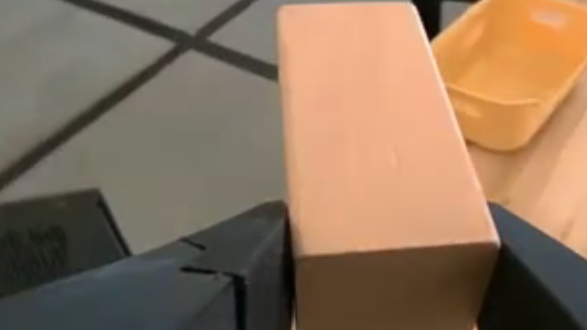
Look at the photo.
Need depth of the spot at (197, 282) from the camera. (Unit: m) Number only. 0.07
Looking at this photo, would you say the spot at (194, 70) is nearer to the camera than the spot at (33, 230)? No
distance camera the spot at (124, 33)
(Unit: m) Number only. 2.33
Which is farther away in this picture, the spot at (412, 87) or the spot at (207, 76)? spot at (207, 76)
